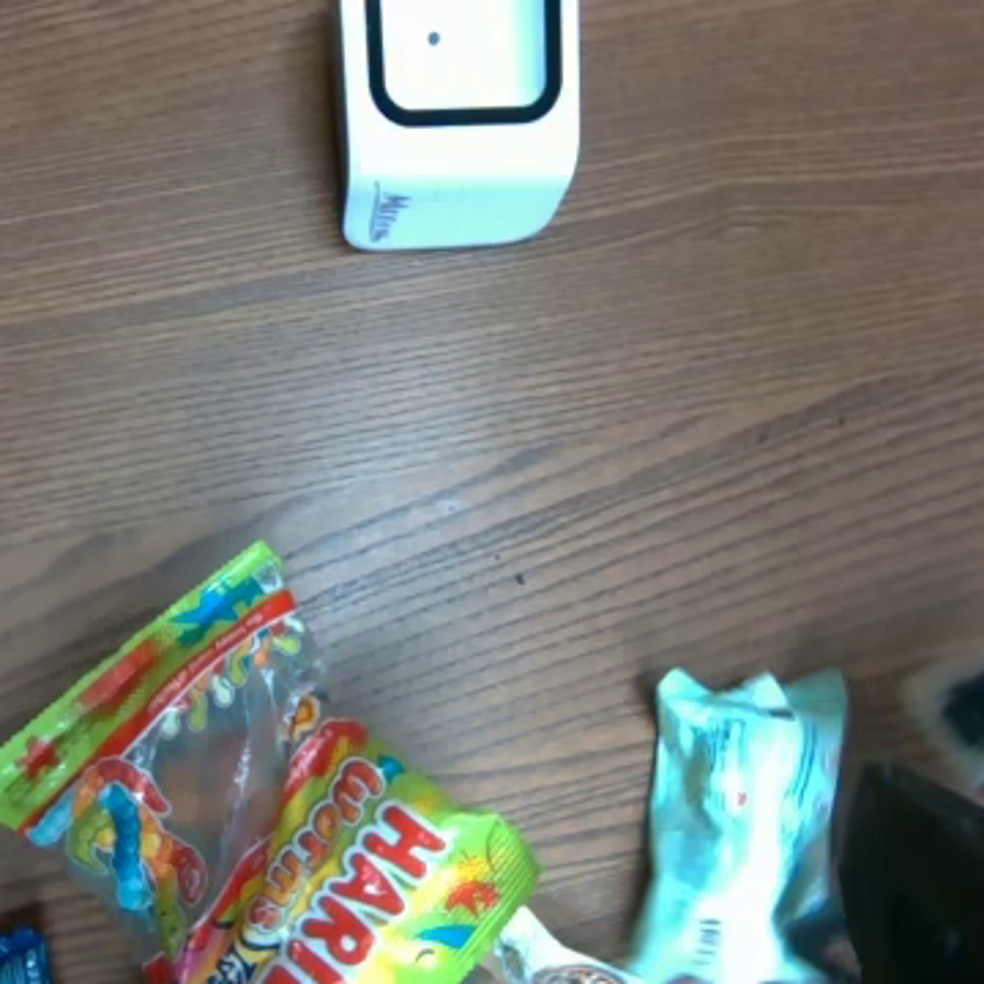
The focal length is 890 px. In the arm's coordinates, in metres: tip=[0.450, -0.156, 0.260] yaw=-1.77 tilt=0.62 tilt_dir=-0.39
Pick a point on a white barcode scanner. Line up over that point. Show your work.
White barcode scanner: pixel (460, 66)
Where the gripper would land: (275, 686)
Offset right in the picture: about 0.061 m
Offset up in the picture: about 0.223 m
Picture right, in the arm's axes = (cos(yaw), sin(yaw)) = (cos(-1.77), sin(-1.77)) = (-0.198, -0.980)
Picture up, in the arm's axes = (-sin(yaw), cos(yaw)) = (0.980, -0.198)
Move = offset right * picture right + offset up * picture up = 0.061 * (-0.198, -0.980) + 0.223 * (0.980, -0.198) = (0.206, -0.104) m
Target = tip + move = (0.450, -0.156) + (0.206, -0.104) = (0.656, -0.260) m
Distance to move = sqrt(0.206^2 + (-0.104)^2) = 0.231 m
Already lined up (within 0.02 m)? 0.231 >= 0.02, so no
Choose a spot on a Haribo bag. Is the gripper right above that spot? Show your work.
Haribo bag: pixel (291, 865)
Where the gripper would land: (275, 686)
Offset right in the picture: about 0.007 m
Offset up in the picture: about -0.058 m
Picture right, in the arm's axes = (cos(yaw), sin(yaw)) = (cos(-1.77), sin(-1.77)) = (-0.198, -0.980)
Picture up, in the arm's axes = (-sin(yaw), cos(yaw)) = (0.980, -0.198)
Move = offset right * picture right + offset up * picture up = 0.007 * (-0.198, -0.980) + (-0.058) * (0.980, -0.198) = (-0.058, 0.005) m
Target = tip + move = (0.450, -0.156) + (-0.058, 0.005) = (0.392, -0.151) m
Distance to move = sqrt((-0.058)^2 + 0.005^2) = 0.058 m
Lined up (within 0.02 m)? 0.058 >= 0.02, so no
